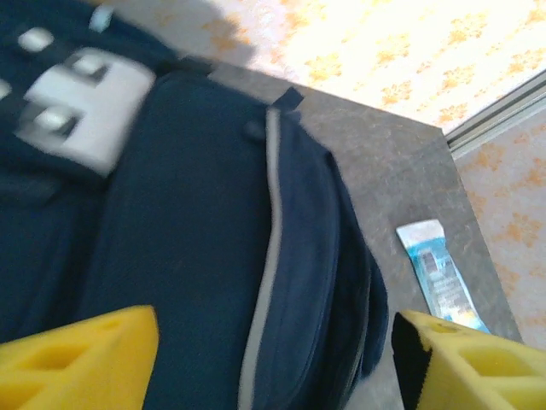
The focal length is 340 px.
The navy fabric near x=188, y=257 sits thirteen centimetres from the gripper's fingertips.
